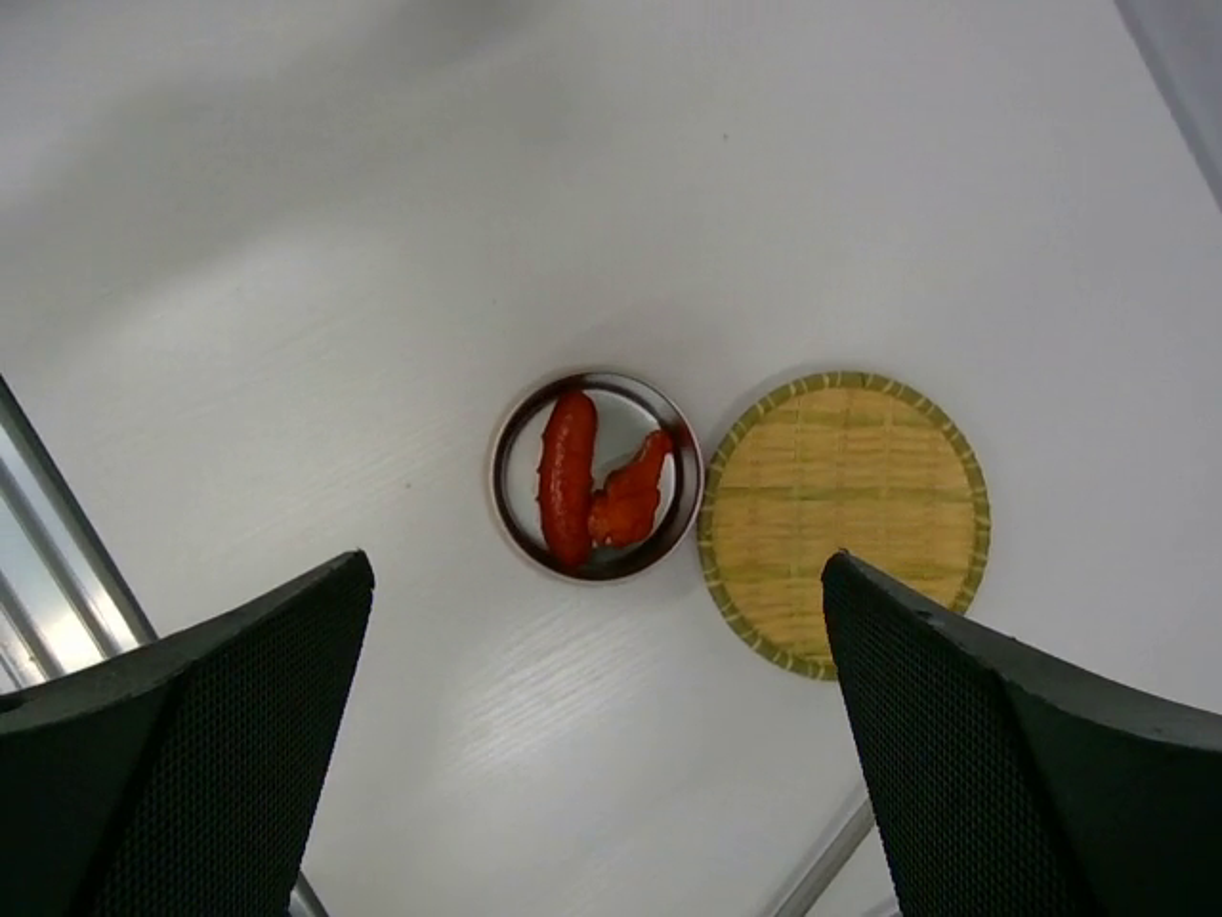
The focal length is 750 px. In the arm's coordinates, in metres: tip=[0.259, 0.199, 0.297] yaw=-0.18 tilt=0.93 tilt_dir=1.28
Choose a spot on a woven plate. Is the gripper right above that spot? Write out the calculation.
Woven plate: pixel (842, 459)
Where the gripper would land: (523, 522)
Gap right in the picture ≈ 0.187 m
Gap up in the picture ≈ 0.038 m
Picture right, in the arm's axes = (cos(yaw), sin(yaw)) = (cos(-0.18), sin(-0.18)) = (0.984, -0.179)
Picture up, in the arm's axes = (-sin(yaw), cos(yaw)) = (0.179, 0.984)
Move = gap right × picture right + gap up × picture up = 0.187 × (0.984, -0.179) + 0.038 × (0.179, 0.984) = (0.191, 0.004) m
New position = tip + move = (0.259, 0.199) + (0.191, 0.004) = (0.450, 0.203) m
Distance to move = √(0.191² + 0.004²) = 0.191 m
Lined up (within 0.02 m)? 0.191 ≥ 0.02, so no
